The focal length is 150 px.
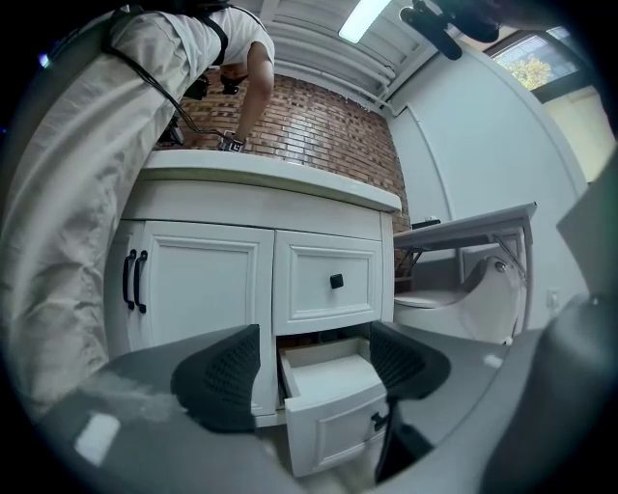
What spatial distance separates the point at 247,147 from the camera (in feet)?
2.414

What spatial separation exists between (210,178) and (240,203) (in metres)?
0.086

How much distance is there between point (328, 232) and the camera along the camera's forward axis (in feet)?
1.105

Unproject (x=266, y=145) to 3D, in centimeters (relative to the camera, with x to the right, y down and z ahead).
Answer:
(-27.0, -64.1, 77.4)

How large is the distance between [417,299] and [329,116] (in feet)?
4.656

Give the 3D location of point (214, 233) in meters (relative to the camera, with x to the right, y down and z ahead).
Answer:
(-0.186, -0.030, 0.253)

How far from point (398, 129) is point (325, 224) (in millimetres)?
1590

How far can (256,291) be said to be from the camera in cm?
26.8

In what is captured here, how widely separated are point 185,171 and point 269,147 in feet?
2.409

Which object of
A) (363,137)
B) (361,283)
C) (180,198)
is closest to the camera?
(180,198)

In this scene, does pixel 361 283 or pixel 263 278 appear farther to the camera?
pixel 361 283

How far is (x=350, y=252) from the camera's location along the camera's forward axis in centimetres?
34.5

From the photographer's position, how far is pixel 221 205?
0.263m

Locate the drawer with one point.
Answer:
(333, 405)

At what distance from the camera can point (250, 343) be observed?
0.241 feet

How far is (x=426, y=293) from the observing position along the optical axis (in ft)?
2.164

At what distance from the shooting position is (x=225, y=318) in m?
0.242

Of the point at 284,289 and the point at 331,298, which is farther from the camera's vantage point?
the point at 331,298
